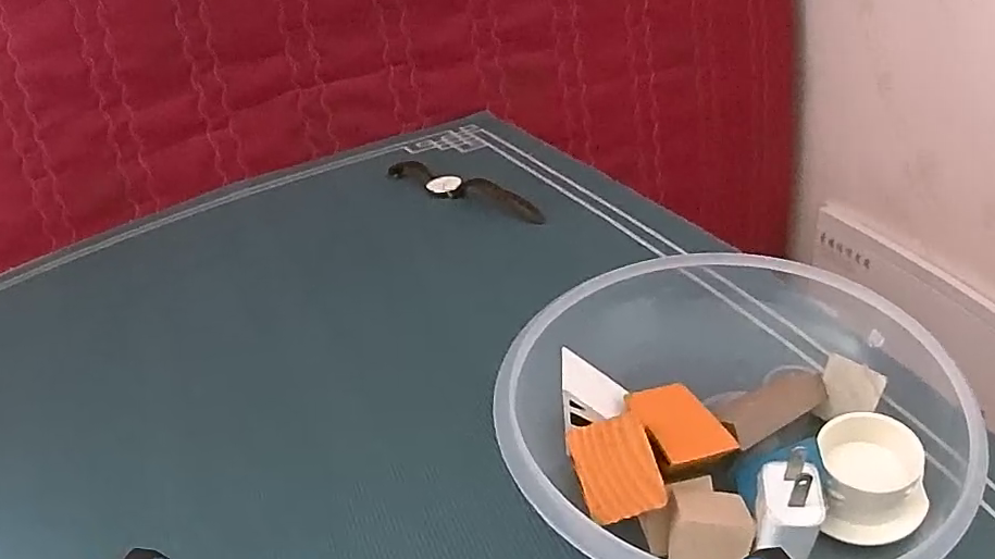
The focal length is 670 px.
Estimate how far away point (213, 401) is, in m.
0.36
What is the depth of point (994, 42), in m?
0.52
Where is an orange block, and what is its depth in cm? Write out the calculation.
Position in the image: (611, 456)
Endpoints: (580, 480), (654, 455)
Apparent span = sqrt((654 - 580)^2 + (480 - 455)^2) = 78 px
True span ≈ 2.9 cm
Depth = focal length * true span / apparent span = 670 * 2.9 / 78 = 24.9 cm
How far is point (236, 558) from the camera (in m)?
0.27
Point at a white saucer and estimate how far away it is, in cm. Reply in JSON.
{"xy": [866, 534], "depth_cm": 22.6}
